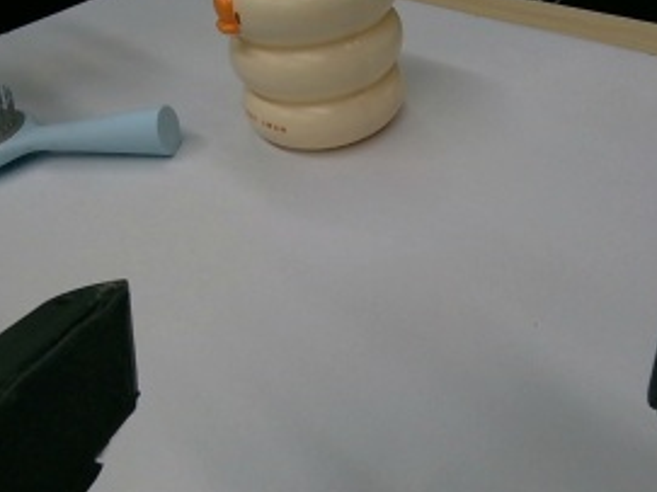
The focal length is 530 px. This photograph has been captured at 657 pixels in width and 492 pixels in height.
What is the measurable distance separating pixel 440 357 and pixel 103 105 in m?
0.33

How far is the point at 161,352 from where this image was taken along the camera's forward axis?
23.2 centimetres

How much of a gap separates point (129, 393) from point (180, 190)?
0.804 feet

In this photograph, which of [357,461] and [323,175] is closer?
[357,461]

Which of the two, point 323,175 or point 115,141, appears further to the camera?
point 115,141

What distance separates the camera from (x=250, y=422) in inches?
7.93

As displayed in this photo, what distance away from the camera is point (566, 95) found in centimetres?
32.9

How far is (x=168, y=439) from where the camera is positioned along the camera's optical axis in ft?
0.66

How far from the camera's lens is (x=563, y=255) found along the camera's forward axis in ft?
0.78

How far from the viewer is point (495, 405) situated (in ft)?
0.63

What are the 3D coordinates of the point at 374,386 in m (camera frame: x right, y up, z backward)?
(0.018, -0.055, -0.205)

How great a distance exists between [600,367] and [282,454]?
124mm

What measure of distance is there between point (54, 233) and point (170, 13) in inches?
12.18

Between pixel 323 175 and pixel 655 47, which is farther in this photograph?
pixel 655 47

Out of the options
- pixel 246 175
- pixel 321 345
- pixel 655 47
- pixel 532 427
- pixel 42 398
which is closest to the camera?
pixel 42 398

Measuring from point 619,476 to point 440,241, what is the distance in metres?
0.12

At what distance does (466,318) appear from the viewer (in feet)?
0.73

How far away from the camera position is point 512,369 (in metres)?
0.20

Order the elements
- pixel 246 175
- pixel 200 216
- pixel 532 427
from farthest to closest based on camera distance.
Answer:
pixel 246 175
pixel 200 216
pixel 532 427

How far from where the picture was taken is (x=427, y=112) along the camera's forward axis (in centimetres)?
33.7

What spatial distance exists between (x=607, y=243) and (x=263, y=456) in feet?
0.58

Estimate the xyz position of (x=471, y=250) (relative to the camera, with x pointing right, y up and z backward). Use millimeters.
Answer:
(68, -2, -249)

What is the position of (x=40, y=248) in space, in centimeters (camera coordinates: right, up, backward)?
(-16.0, -0.1, -29.5)
